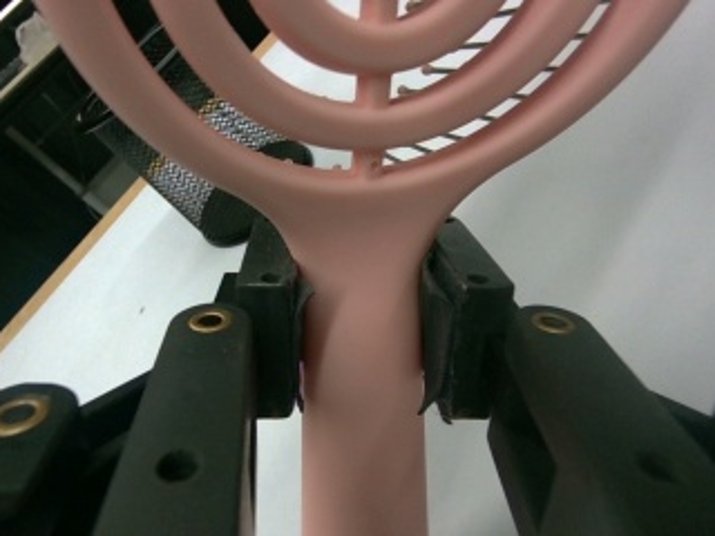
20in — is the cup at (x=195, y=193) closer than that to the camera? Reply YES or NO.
YES.
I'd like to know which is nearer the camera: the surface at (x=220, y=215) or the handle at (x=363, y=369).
handle at (x=363, y=369)
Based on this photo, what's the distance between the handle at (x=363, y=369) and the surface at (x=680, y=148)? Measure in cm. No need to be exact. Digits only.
15
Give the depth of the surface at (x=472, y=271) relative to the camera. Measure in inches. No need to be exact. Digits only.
3
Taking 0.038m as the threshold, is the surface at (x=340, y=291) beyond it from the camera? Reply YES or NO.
YES.
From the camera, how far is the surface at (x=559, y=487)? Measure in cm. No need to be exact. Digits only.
6
